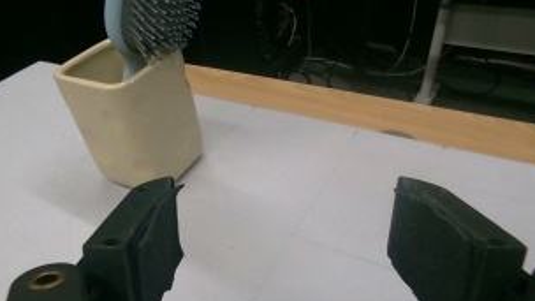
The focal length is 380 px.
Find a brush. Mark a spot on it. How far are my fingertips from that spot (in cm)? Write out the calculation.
Where the fingertips would meet: at (284, 217), depth ≈ 11.2 cm
Brush: at (150, 9), depth ≈ 25.4 cm
Forward = object depth - fingertip depth = 25.4 - 11.2 = 14.2 cm
Right of the fingertips ≈ -7.8 cm
Down from the fingertips ≈ -13.0 cm
Distance = √(forward² + right² + down²) = √(14.2² + (-7.8)² + (-13.0)²) = 20.8 cm
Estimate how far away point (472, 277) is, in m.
0.07
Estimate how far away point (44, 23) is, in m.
1.24
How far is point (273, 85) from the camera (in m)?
0.50
